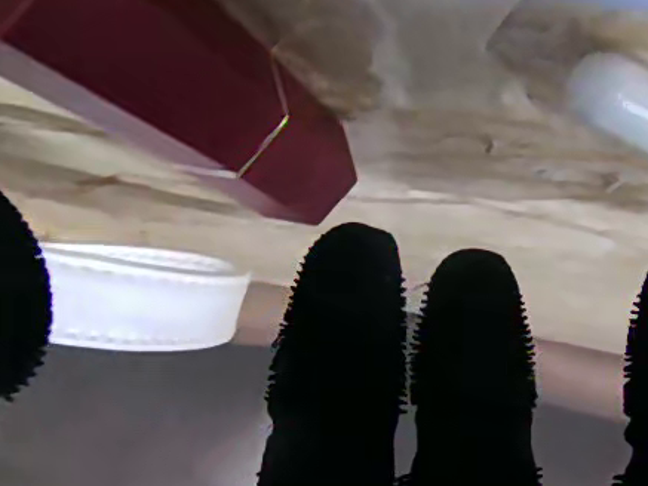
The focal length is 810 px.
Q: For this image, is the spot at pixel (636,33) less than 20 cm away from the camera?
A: Yes
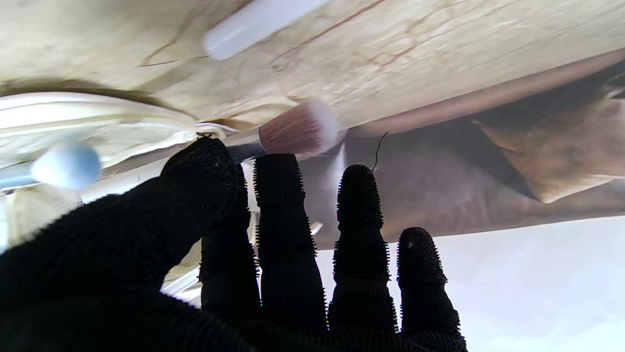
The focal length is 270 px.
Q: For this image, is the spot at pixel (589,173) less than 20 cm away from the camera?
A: No
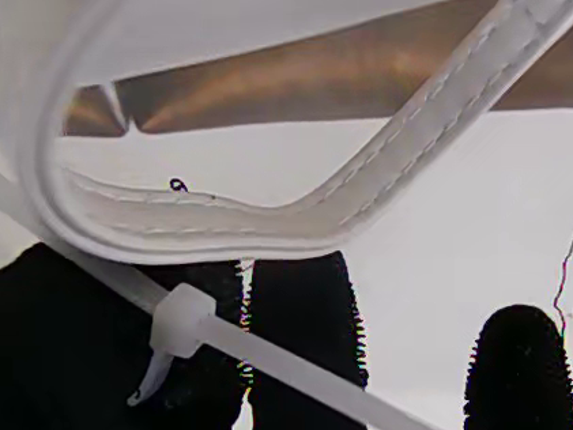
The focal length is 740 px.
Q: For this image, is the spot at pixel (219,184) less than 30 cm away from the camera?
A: No
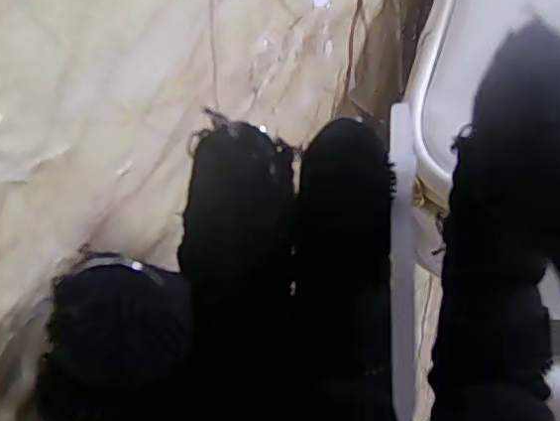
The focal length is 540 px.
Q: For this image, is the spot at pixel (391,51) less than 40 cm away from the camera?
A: Yes
